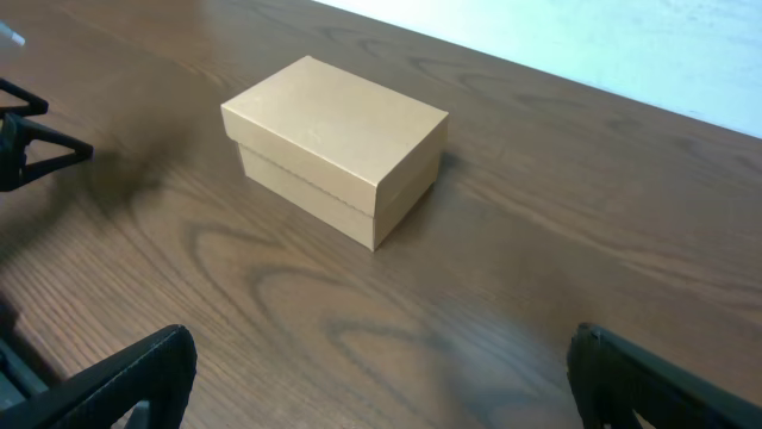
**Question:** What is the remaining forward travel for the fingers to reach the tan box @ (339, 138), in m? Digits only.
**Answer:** 0.290

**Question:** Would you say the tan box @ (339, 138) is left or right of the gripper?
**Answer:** left

